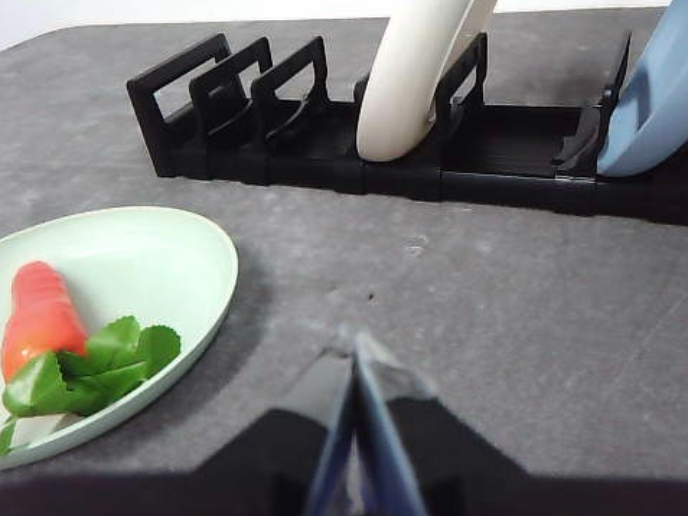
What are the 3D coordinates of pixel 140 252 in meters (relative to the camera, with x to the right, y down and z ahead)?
(-0.127, -0.003, 0.409)

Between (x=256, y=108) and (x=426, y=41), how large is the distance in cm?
15.4

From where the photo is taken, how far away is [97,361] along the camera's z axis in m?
0.29

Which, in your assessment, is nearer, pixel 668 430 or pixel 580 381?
pixel 668 430

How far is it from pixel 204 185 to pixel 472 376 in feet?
0.91

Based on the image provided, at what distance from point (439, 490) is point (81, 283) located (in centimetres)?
37.6

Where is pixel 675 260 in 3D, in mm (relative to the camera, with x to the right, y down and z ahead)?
(170, 1, 333)

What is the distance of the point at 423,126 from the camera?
0.40 meters

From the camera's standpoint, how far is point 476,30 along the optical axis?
0.41 meters

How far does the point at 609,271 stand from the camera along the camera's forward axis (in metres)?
0.33

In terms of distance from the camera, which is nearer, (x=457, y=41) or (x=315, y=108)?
(x=457, y=41)

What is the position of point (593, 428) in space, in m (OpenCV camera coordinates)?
(0.099, 0.068, 0.261)

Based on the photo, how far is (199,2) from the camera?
0.87 metres

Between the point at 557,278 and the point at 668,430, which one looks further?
the point at 557,278

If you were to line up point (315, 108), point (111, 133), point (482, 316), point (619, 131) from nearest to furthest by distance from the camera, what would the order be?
point (482, 316) < point (619, 131) < point (315, 108) < point (111, 133)

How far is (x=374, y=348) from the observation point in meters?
0.32

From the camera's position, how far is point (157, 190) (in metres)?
0.49

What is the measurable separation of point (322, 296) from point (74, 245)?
17.3cm

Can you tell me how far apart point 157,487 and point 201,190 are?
1.444 feet

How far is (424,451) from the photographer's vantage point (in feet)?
0.28

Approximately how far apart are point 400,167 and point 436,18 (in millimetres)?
109

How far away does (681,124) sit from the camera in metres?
0.30

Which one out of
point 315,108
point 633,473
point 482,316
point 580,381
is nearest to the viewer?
point 633,473
